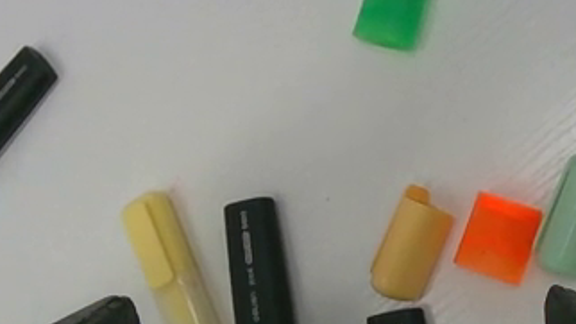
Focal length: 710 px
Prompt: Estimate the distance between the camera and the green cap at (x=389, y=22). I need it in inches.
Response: 11.4 inches or so.

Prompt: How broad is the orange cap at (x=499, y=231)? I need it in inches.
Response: I'd say 1.0 inches.

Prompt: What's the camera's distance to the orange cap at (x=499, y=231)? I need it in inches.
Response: Roughly 10.6 inches from the viewpoint.

